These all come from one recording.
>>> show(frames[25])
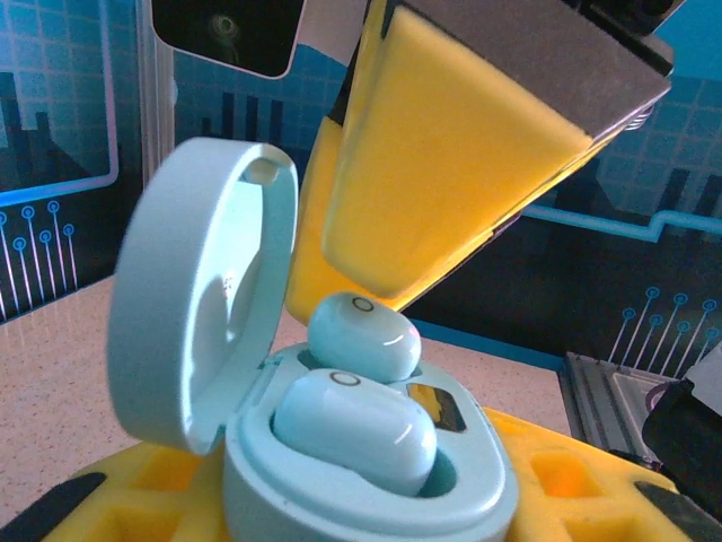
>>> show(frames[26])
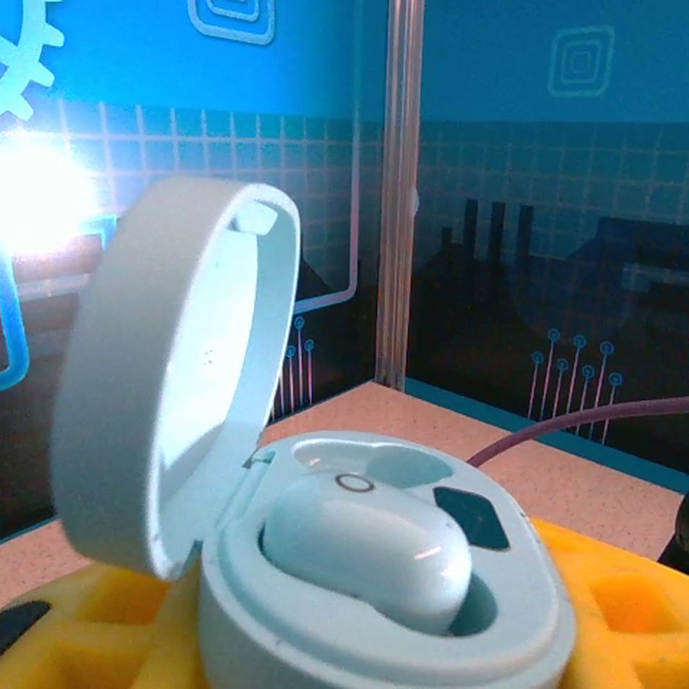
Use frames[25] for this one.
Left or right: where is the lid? left
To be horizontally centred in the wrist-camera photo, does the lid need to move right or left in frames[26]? right
